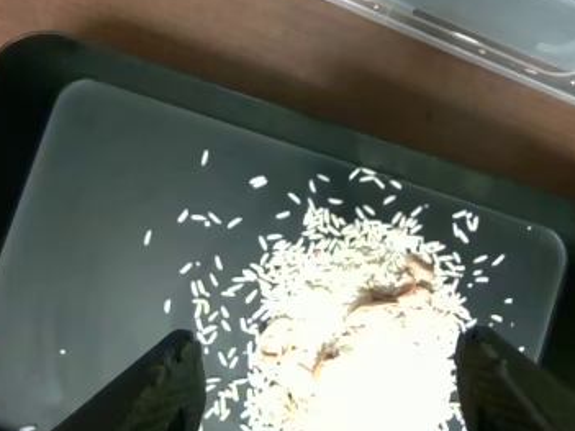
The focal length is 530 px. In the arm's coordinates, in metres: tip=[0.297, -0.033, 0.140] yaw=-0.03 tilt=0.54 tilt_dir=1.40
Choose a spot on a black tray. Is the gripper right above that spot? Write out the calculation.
Black tray: at (89, 120)
Going straight down, the gripper lands at: (296, 270)
Error right in the image ≈ -0.094 m
Error up in the image ≈ 0.066 m
Image right, in the arm's axes = (cos(yaw), sin(yaw)) = (cos(-0.03), sin(-0.03)) = (1.000, -0.030)
Image up, in the arm's axes = (-sin(yaw), cos(yaw)) = (0.030, 1.000)
Move = error right · image right + error up · image up = -0.094 · (1.000, -0.030) + 0.066 · (0.030, 1.000) = (-0.092, 0.069) m
New position = tip + move = (0.297, -0.033) + (-0.092, 0.069) = (0.205, 0.036) m
Length of the move = √((-0.092)² + 0.069²) = 0.115 m
Lined up (within 0.02 m)? 0.115 ≥ 0.02, so no
